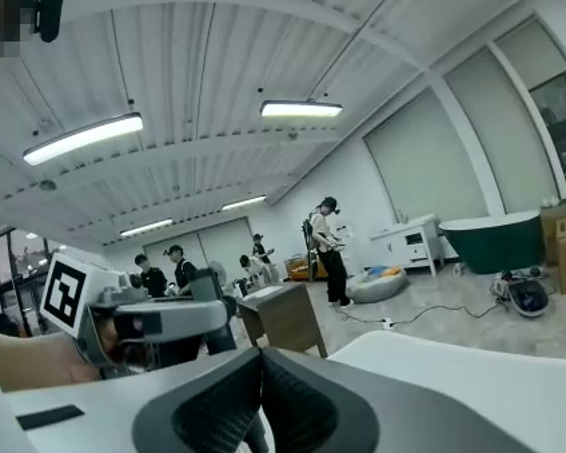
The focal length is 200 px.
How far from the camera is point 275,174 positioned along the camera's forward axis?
4950 millimetres

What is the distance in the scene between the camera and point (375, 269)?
10.094ft

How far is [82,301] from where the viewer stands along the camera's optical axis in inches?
4.89

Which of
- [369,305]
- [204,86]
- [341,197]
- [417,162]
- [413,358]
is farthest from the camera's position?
[341,197]

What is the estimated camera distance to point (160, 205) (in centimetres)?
394.6

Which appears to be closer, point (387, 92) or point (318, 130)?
point (387, 92)

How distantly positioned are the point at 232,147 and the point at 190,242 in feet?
8.79

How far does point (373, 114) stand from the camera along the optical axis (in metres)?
3.30

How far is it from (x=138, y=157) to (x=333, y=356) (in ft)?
9.66

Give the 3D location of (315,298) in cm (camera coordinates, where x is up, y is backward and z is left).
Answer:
(-131.7, -356.8, -61.8)

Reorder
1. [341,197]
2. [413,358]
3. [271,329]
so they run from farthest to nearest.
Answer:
[341,197], [271,329], [413,358]

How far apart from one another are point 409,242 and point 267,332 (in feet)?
8.44

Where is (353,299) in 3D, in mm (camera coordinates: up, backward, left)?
(-1044, -2755, -1033)

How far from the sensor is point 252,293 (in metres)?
1.98

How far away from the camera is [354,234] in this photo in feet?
14.16

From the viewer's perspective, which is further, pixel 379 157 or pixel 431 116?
pixel 379 157

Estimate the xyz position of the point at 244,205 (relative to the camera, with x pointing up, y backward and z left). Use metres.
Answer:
(0.549, -5.056, 0.950)

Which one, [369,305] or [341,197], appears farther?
[341,197]

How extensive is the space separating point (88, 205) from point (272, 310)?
11.410 feet

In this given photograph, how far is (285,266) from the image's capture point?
512.7cm

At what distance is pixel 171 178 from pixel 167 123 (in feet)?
4.32

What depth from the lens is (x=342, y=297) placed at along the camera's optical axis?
2766 millimetres

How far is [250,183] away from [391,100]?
334.3 centimetres
